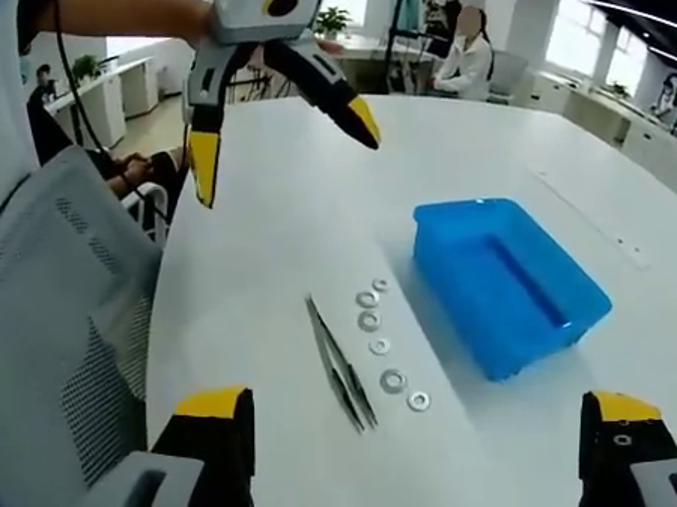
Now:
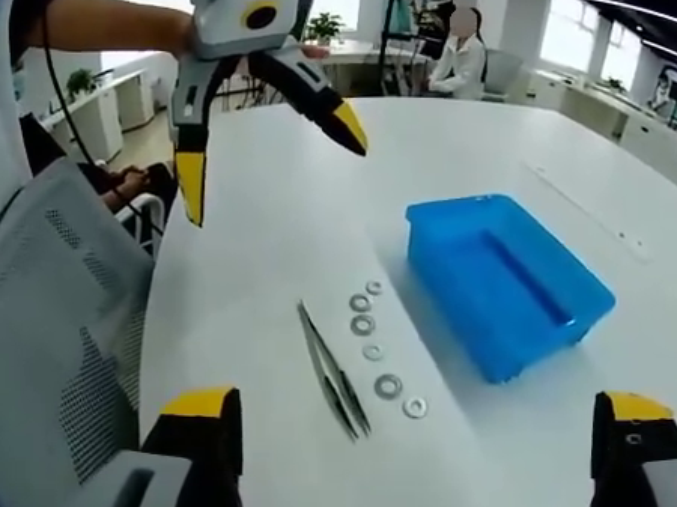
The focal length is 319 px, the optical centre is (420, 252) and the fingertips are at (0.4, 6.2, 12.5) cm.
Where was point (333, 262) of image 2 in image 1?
[340, 258]
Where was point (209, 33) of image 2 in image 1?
[230, 18]
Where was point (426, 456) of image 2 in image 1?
[427, 450]
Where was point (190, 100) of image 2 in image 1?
[206, 83]
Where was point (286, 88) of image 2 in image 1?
[301, 79]
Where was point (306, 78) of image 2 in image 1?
[321, 70]
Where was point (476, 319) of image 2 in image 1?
[479, 319]
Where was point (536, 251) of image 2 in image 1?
[537, 255]
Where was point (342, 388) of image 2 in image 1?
[349, 381]
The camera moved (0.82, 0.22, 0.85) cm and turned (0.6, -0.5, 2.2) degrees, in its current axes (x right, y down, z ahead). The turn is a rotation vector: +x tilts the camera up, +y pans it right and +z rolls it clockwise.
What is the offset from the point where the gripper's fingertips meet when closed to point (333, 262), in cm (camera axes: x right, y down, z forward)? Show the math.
Same point in image 1: (340, 258)
Lens distortion: too large to triangulate
Depth ~ 29.0 cm
Right of the camera ~ -8.2 cm
Down from the camera ~ 0.9 cm
From the fingertips = (right, down, depth) - fingertips = (-8.2, 0.9, 29.0) - (0.4, 6.2, 12.5) = (-8.6, -5.3, 16.5) cm
If I closed now, would that point be between the fingertips? no
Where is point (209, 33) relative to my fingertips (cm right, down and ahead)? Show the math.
Same point in image 1: (230, 18)
Lens distortion: too large to triangulate
Depth ~ 14.4 cm
Right of the camera ~ -14.6 cm
Down from the camera ~ -15.2 cm
From the fingertips = (right, down, depth) - fingertips = (-14.6, -15.2, 14.4) - (0.4, 6.2, 12.5) = (-15.0, -21.4, 1.9) cm
If I closed now, would that point be between the fingertips? no
